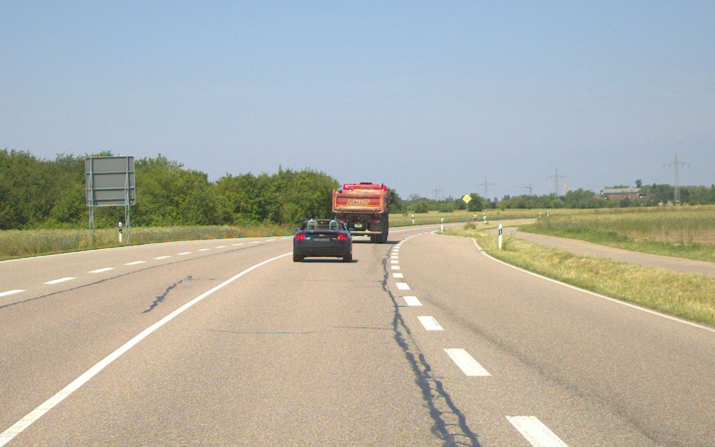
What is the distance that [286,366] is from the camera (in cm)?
1658

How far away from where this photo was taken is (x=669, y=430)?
12.1 metres

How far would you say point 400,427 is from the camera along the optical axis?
1206 cm

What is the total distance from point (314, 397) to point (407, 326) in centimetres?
874

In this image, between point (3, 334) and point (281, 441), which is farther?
point (3, 334)

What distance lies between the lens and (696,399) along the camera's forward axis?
14086 mm

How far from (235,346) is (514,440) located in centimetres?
809

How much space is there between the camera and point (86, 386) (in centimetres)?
1449

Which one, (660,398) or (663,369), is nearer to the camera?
(660,398)

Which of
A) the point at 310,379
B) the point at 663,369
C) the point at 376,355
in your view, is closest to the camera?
the point at 310,379

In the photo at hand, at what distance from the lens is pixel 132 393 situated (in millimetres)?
14109

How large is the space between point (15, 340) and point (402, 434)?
870 centimetres

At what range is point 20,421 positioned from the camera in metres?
12.2

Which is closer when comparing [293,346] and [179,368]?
[179,368]

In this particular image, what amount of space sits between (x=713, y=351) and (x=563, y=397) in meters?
5.21

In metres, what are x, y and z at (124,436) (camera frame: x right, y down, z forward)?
(-1.58, 1.44, 11.47)

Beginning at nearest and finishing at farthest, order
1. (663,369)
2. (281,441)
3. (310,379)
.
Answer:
(281,441), (310,379), (663,369)

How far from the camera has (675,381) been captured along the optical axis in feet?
50.7

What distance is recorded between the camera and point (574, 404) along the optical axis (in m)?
13.6

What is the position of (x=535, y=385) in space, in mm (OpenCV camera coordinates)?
(1589, 1428, 15073)

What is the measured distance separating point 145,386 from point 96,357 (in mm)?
2882

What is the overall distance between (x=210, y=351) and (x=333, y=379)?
3.07 metres

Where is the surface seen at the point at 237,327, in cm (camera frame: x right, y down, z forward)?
(-157, 134, 2205)
